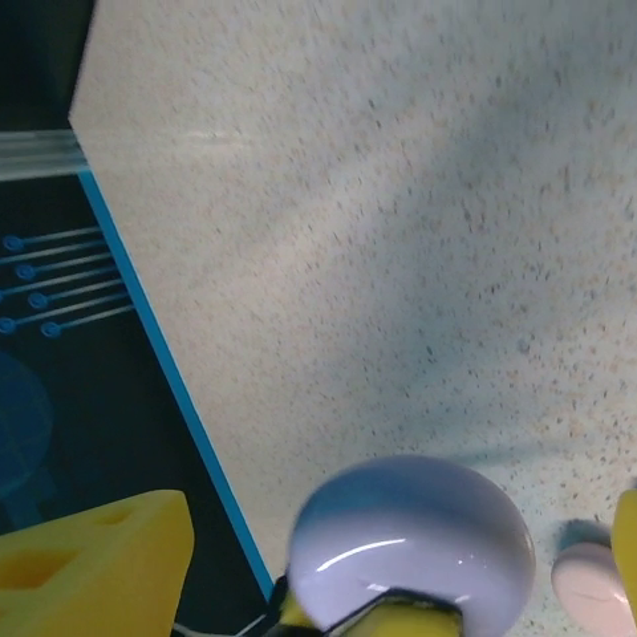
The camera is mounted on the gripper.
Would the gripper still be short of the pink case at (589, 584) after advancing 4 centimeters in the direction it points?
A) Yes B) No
A
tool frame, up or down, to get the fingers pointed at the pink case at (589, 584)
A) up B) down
B
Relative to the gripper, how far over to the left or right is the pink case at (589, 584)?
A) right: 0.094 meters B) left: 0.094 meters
A
